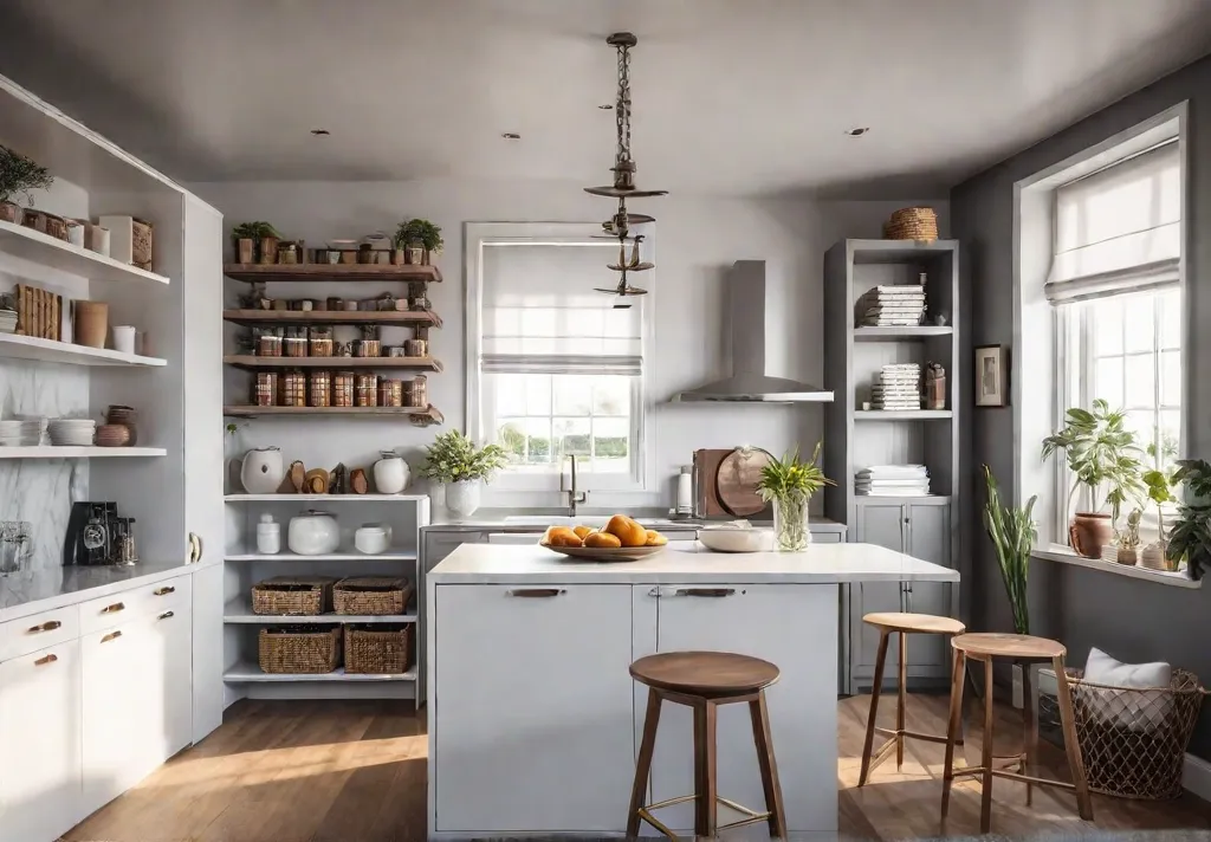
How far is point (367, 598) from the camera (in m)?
4.789
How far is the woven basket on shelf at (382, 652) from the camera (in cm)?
474.6
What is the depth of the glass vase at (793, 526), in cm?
342.6
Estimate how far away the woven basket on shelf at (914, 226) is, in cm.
507.4
